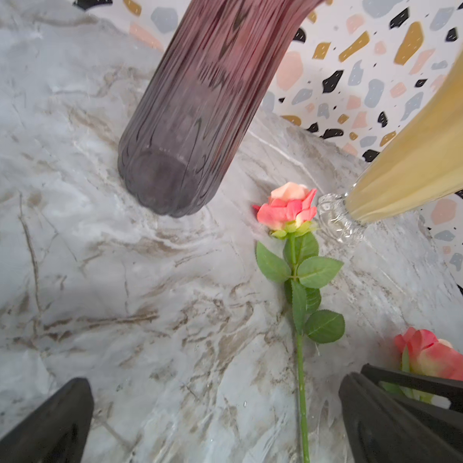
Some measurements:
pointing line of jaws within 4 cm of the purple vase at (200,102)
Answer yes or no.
no
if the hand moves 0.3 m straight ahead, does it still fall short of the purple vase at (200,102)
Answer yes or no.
no
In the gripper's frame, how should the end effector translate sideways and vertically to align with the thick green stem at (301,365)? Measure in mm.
It's 83 mm right and 126 mm down.
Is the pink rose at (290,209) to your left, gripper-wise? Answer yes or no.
no
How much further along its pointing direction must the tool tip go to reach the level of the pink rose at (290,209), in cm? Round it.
Around 23 cm to go.
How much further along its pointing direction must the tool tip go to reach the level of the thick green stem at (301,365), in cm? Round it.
Approximately 11 cm.
